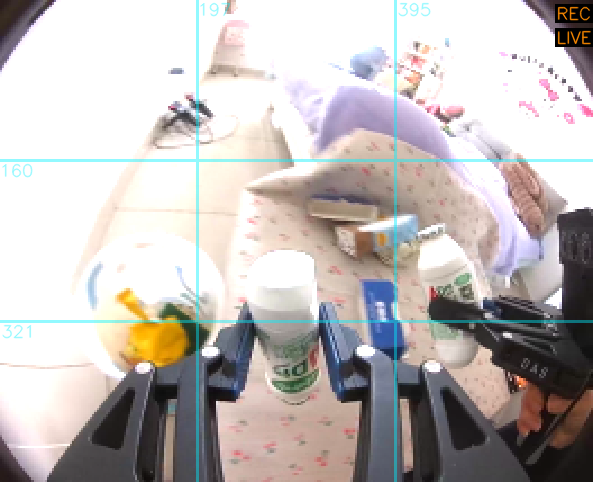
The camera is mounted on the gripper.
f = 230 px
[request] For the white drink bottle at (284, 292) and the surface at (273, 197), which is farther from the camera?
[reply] From the camera's viewpoint, the farther of the white drink bottle at (284, 292) and the surface at (273, 197) is the surface at (273, 197).
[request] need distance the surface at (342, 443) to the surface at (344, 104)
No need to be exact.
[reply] The straight-line distance between the surface at (342, 443) and the surface at (344, 104) is 45 centimeters.
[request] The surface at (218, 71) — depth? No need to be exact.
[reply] The z-distance from the camera to the surface at (218, 71) is 207 centimeters.
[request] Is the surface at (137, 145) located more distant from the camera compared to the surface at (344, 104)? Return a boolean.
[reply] True
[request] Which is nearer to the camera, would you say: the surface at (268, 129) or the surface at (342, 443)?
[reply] When the surface at (268, 129) and the surface at (342, 443) are compared by distance to the camera, the closer is the surface at (342, 443).
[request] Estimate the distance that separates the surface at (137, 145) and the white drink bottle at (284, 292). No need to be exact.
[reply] The straight-line distance between the surface at (137, 145) and the white drink bottle at (284, 292) is 99 centimeters.
